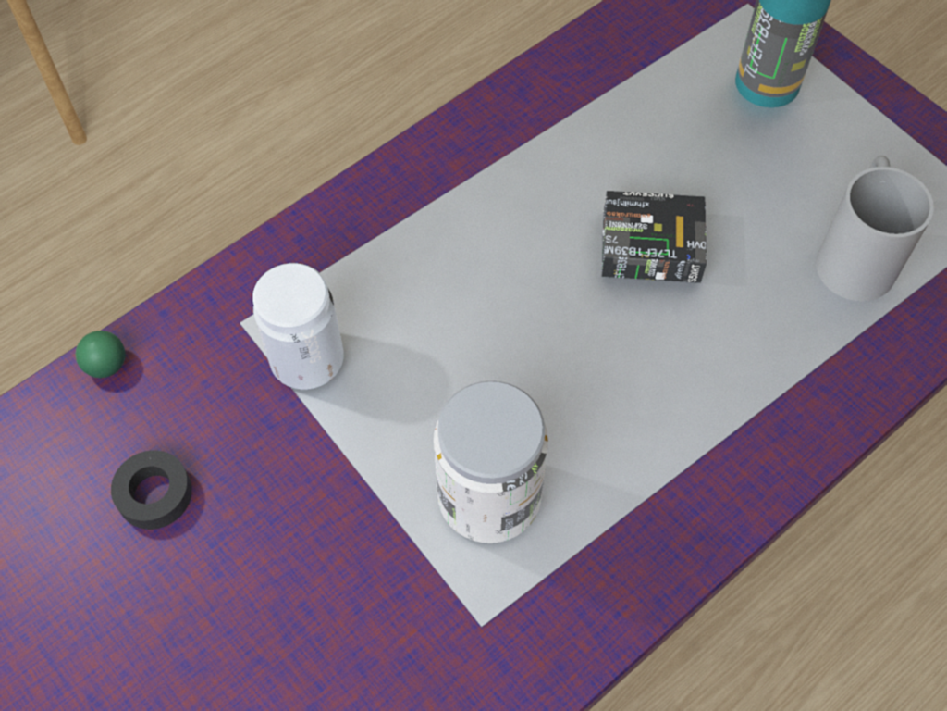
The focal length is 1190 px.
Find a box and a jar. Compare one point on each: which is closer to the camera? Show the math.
Box: pixel (654, 236), depth: about 102.6 cm
Jar: pixel (298, 326), depth: about 90.0 cm
Depths: 90.0 < 102.6
Closer to the camera: jar
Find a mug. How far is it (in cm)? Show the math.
Location: (866, 250)
Edges: (836, 294), (907, 172)
Span in the image = sqrt((907 - 836)^2 + (294 - 172)^2) = 141 px
True span: about 11.7 cm
Distance = focal length * true span / span in the image = 1190 * 11.7 / 141 = 98.7 cm
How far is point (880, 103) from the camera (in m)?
1.14
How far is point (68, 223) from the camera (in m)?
2.17
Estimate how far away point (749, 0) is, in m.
1.21
